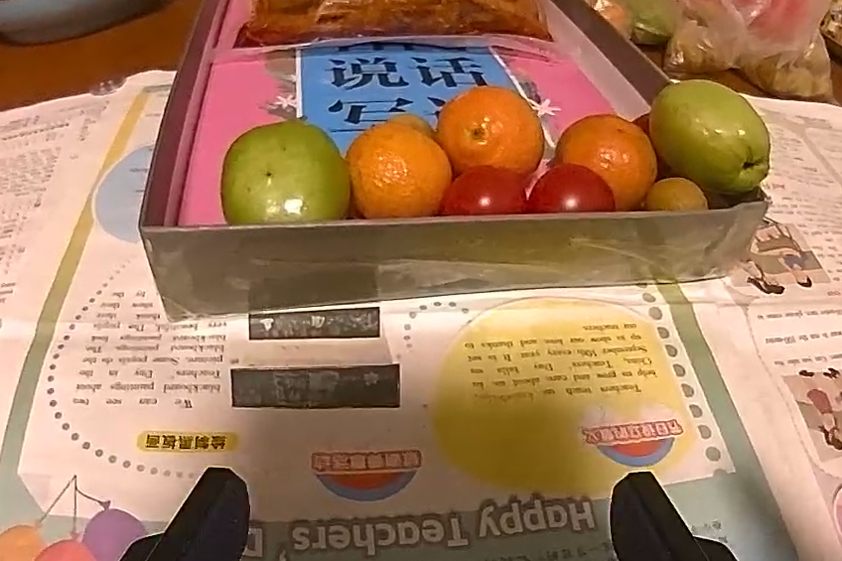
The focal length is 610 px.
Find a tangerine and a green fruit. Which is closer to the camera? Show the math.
Tangerine: pixel (484, 128), depth: about 21.2 cm
Green fruit: pixel (279, 168), depth: about 18.1 cm
Compare the depths: 18.1 < 21.2
Closer to the camera: green fruit
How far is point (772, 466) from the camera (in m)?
0.181
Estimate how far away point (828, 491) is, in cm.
17.5
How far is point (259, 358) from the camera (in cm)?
18.9
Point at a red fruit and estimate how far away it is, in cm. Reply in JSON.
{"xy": [566, 186], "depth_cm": 20.4}
